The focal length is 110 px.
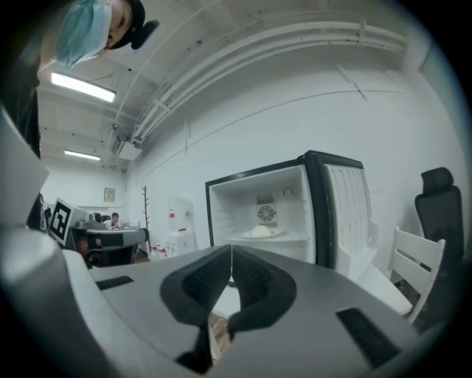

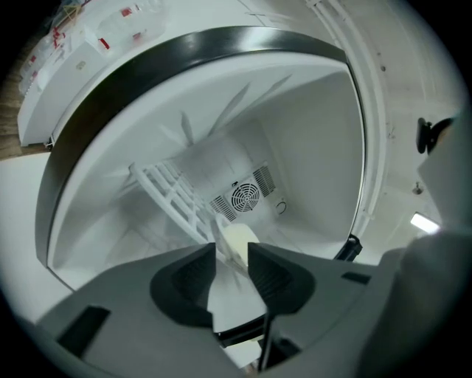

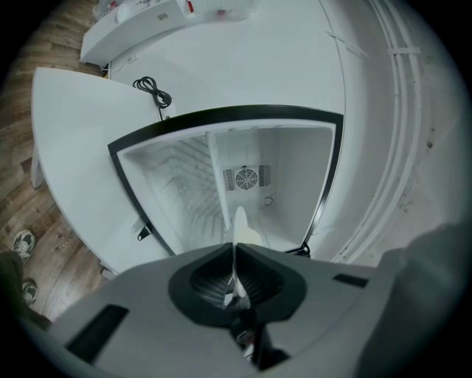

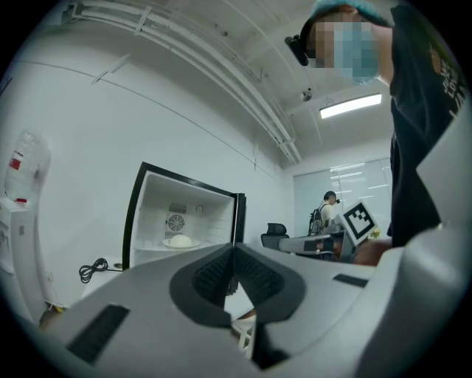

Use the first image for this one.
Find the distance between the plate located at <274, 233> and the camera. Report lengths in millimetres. The depth at the plate located at <274, 233> is 392 mm.
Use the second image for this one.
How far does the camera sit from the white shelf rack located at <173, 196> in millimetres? The white shelf rack located at <173, 196> appears at a camera distance of 98 mm.
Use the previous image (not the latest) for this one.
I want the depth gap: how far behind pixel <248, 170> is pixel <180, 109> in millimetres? The extra depth of pixel <180, 109> over pixel <248, 170> is 142 mm.
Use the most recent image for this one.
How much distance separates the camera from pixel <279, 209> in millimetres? Pixel <279, 209> lies at roughly 2499 mm from the camera.
